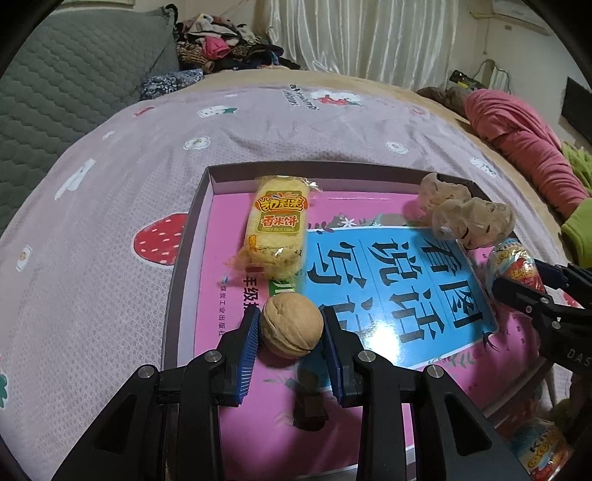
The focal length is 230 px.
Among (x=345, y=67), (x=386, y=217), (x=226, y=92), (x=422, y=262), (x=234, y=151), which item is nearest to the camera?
(x=422, y=262)

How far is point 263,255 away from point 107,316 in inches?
4.71

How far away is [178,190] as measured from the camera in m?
0.196

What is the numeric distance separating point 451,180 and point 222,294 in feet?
0.863

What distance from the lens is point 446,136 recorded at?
0.379m

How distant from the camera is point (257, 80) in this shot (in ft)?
2.240

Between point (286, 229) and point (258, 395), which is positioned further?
point (286, 229)

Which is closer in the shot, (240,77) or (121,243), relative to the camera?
(121,243)

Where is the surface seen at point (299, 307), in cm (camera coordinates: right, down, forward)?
(0.3, 2.5, 10.6)

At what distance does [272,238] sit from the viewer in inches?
5.38

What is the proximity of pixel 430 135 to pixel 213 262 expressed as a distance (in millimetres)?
447

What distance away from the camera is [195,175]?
0.209m

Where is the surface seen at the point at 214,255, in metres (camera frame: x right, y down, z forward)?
(-0.055, 0.002, 0.154)

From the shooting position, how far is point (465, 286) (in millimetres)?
150

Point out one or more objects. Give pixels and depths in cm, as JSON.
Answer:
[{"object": "yellow rice cracker packet", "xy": [278, 229], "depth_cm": 14.2}, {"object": "lilac bedspread", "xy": [111, 241], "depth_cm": 15.4}, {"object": "shallow grey box", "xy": [185, 266], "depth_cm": 12.6}, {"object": "tan walnut", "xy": [291, 328], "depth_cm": 10.0}]

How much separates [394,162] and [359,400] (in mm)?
267

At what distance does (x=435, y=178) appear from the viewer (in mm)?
171

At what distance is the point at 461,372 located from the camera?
10.6 centimetres
